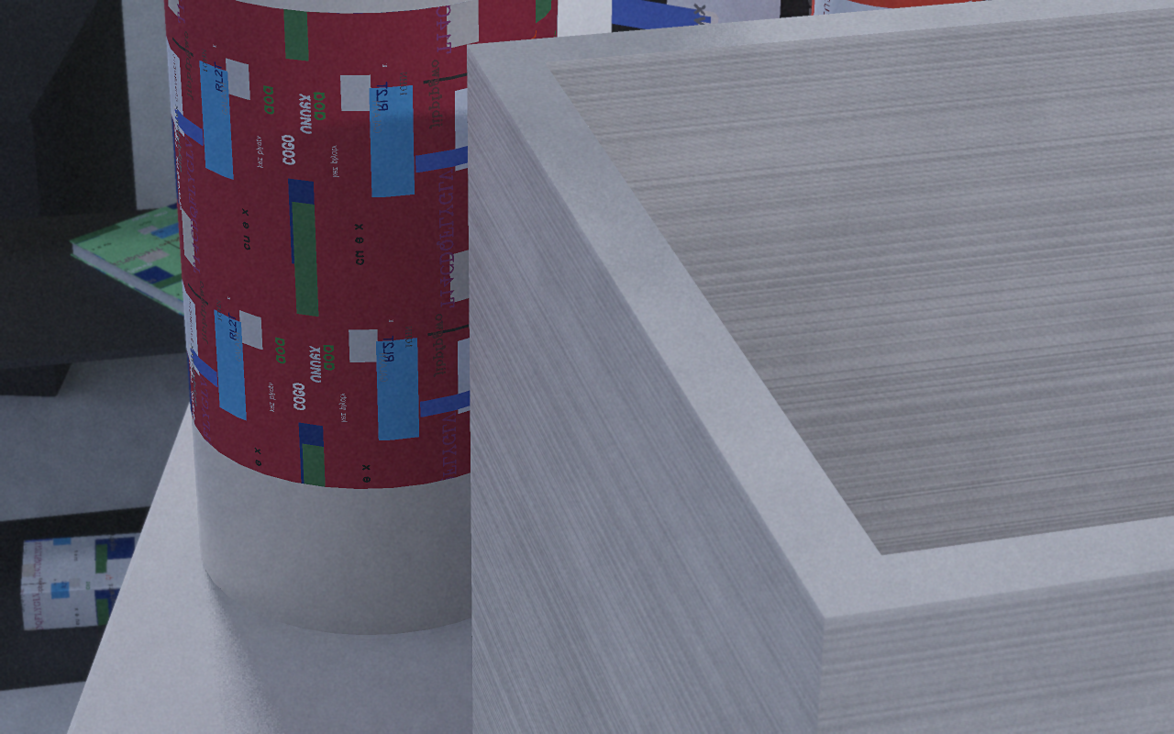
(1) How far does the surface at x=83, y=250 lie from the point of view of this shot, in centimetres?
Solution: It's 216.2cm away.
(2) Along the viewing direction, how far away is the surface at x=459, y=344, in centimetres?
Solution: I'd say 60.0cm.
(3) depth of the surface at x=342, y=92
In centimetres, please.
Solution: That's 56.4cm.
